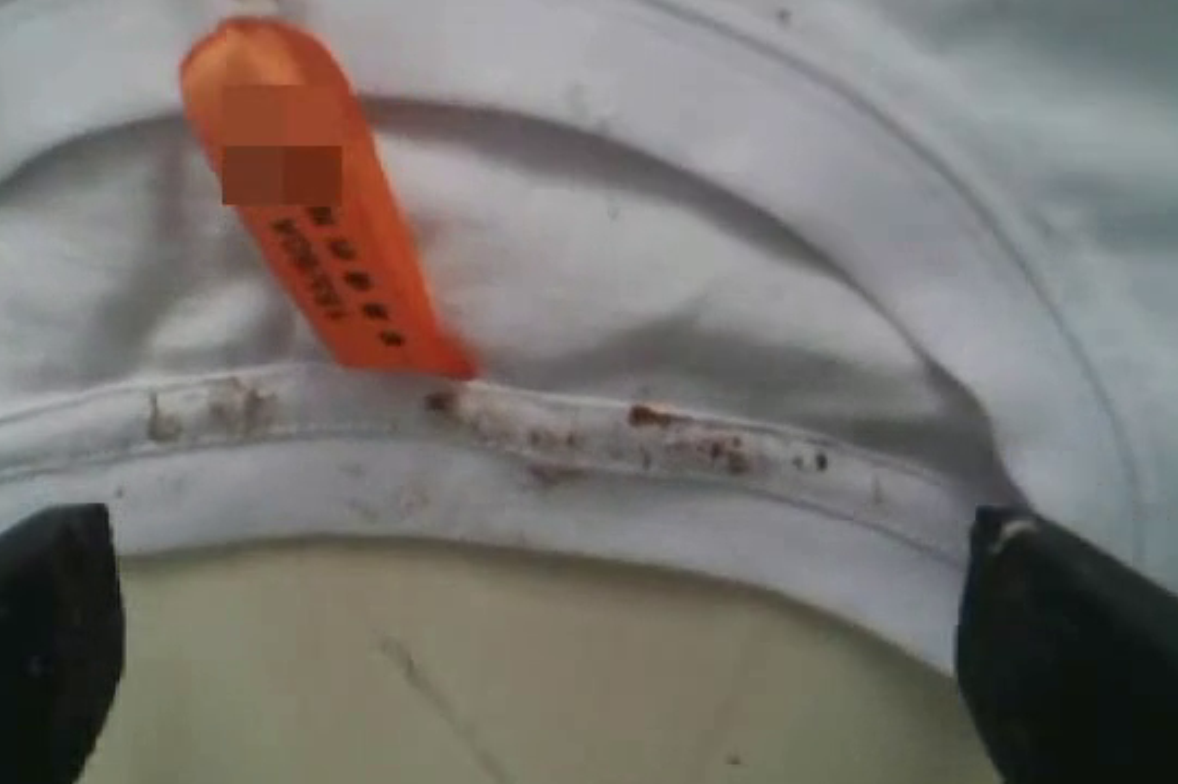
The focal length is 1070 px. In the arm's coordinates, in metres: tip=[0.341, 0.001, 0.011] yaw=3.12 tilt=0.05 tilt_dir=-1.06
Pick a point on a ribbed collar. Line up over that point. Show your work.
Ribbed collar: pixel (562, 478)
Spot straight below the gripper: (553, 446)
Error right in the picture ≈ 0.001 m
Error up in the picture ≈ -0.005 m
Picture right, in the arm's axes = (cos(yaw), sin(yaw)) = (cos(3.12), sin(3.12)) = (-1.000, 0.022)
Picture up, in the arm's axes = (-sin(yaw), cos(yaw)) = (-0.022, -1.000)
Move = error right · picture right + error up · picture up = 0.001 · (-1.000, 0.022) + (-0.005) · (-0.022, -1.000) = (-0.001, 0.005) m
New position = tip + move = (0.341, 0.001) + (-0.001, 0.005) = (0.340, 0.006) m
Distance to move = √((-0.001)² + 0.005²) = 0.005 m
Lined up before the move (within 0.02 m)? 0.005 < 0.02, so yes
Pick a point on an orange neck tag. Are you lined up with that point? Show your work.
Orange neck tag: pixel (310, 192)
Spot straight below the gripper: (553, 446)
Error right in the picture ≈ -0.030 m
Error up in the picture ≈ 0.039 m
Picture right, in the arm's axes = (cos(yaw), sin(yaw)) = (cos(3.12), sin(3.12)) = (-1.000, 0.022)
Picture up, in the arm's axes = (-sin(yaw), cos(yaw)) = (-0.022, -1.000)
Move = error right · picture right + error up · picture up = -0.030 · (-1.000, 0.022) + 0.039 · (-0.022, -1.000) = (0.029, -0.040) m
New position = tip + move = (0.341, 0.001) + (0.029, -0.040) = (0.370, -0.039) m
Distance to move = √(0.029² + (-0.040)²) = 0.049 m
Lined up (within 0.02 m)? 0.049 ≥ 0.02, so no
